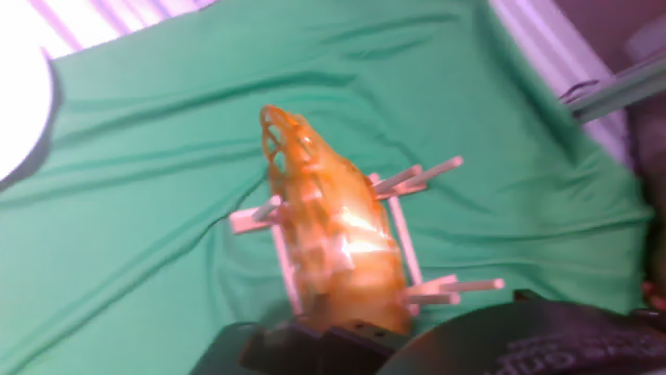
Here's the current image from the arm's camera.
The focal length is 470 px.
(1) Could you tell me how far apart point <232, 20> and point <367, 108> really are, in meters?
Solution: 0.170 metres
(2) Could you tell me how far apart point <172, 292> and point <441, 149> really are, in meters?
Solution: 0.325 metres
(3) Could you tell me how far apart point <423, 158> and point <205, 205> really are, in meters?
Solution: 0.243 metres
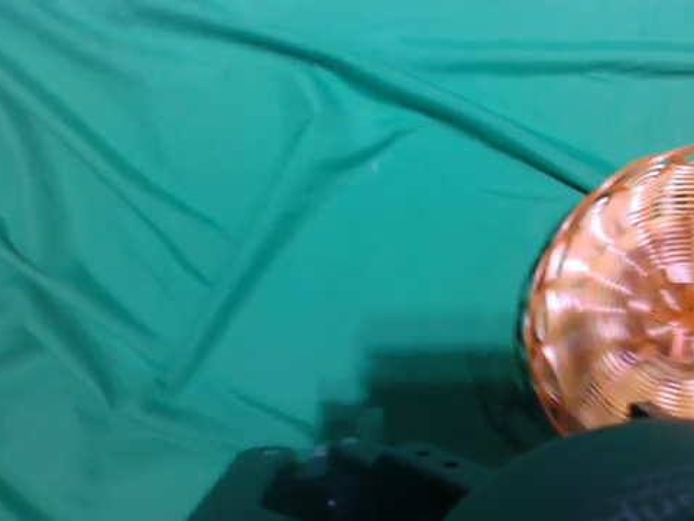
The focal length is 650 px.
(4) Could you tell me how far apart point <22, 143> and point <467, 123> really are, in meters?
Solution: 0.281 metres
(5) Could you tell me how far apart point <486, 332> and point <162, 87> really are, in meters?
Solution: 0.259 metres
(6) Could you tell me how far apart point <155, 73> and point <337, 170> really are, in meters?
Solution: 0.129 metres
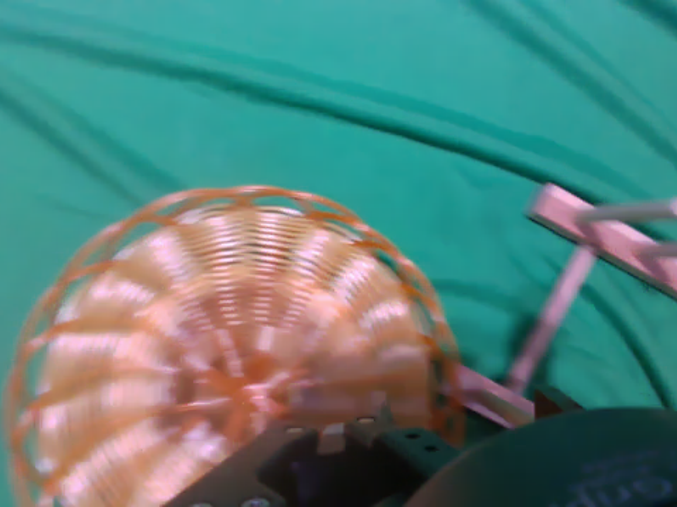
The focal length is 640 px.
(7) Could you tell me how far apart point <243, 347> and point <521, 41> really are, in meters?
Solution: 0.233 metres
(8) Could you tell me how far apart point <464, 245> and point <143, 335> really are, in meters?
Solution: 0.182 metres
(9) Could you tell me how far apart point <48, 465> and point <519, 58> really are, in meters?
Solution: 0.330 metres
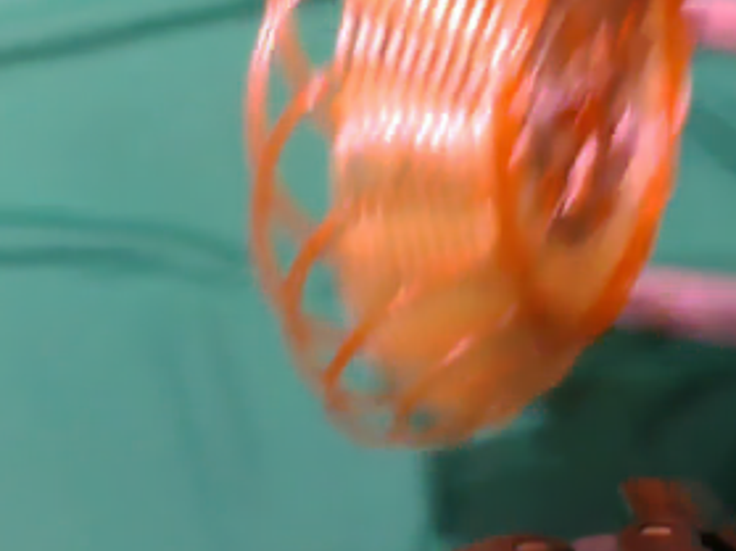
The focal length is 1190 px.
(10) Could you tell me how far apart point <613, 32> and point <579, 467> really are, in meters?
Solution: 0.188 metres
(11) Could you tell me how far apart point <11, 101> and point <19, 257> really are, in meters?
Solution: 0.056 metres
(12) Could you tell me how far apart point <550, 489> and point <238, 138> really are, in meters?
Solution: 0.179 metres
